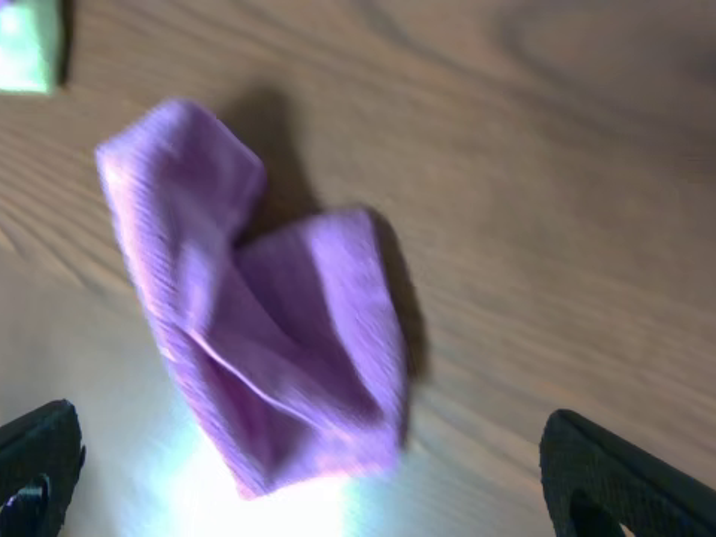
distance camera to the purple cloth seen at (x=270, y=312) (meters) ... 0.30
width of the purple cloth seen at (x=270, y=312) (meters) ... 0.13
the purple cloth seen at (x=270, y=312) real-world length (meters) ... 0.22
